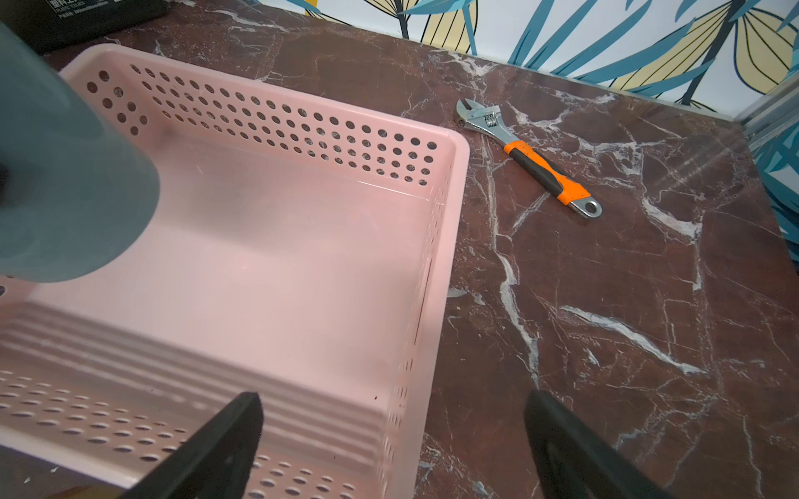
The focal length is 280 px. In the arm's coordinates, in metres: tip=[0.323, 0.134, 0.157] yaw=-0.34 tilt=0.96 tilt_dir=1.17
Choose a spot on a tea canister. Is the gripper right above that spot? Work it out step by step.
Tea canister: at (65, 151)
Where the gripper would land: (378, 407)
Gap right in the picture ≈ -0.130 m
Gap up in the picture ≈ 0.080 m
Picture right, in the arm's axes = (cos(yaw), sin(yaw)) = (cos(-0.34), sin(-0.34)) = (0.943, -0.333)
Picture up, in the arm's axes = (-sin(yaw), cos(yaw)) = (0.333, 0.943)
Move = gap right * picture right + gap up * picture up = -0.130 * (0.943, -0.333) + 0.080 * (0.333, 0.943) = (-0.096, 0.119) m
Target = tip + move = (0.323, 0.134) + (-0.096, 0.119) = (0.227, 0.253) m
Length of the move = sqrt((-0.096)^2 + 0.119^2) = 0.153 m
Lined up (within 0.02 m)? 0.153 >= 0.02, so no
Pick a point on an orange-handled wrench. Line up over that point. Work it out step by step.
Orange-handled wrench: at (532, 160)
Where the gripper would land: (378, 407)
Gap right in the picture ≈ 0.168 m
Gap up in the picture ≈ 0.231 m
Picture right, in the arm's axes = (cos(yaw), sin(yaw)) = (cos(-0.34), sin(-0.34)) = (0.943, -0.333)
Picture up, in the arm's axes = (-sin(yaw), cos(yaw)) = (0.333, 0.943)
Move = gap right * picture right + gap up * picture up = 0.168 * (0.943, -0.333) + 0.231 * (0.333, 0.943) = (0.235, 0.162) m
Target = tip + move = (0.323, 0.134) + (0.235, 0.162) = (0.558, 0.296) m
Length of the move = sqrt(0.235^2 + 0.162^2) = 0.285 m
Lined up to begin with (within 0.02 m)? 0.285 >= 0.02, so no
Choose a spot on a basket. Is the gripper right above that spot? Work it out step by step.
Basket: at (281, 117)
Where the gripper would land: (378, 407)
Gap right in the picture ≈ -0.099 m
Gap up in the picture ≈ 0.219 m
Picture right, in the arm's axes = (cos(yaw), sin(yaw)) = (cos(-0.34), sin(-0.34)) = (0.943, -0.333)
Picture up, in the arm's axes = (-sin(yaw), cos(yaw)) = (0.333, 0.943)
Move = gap right * picture right + gap up * picture up = -0.099 * (0.943, -0.333) + 0.219 * (0.333, 0.943) = (-0.020, 0.239) m
Target = tip + move = (0.323, 0.134) + (-0.020, 0.239) = (0.303, 0.373) m
Length of the move = sqrt((-0.020)^2 + 0.239^2) = 0.240 m
Lined up (within 0.02 m)? 0.240 >= 0.02, so no
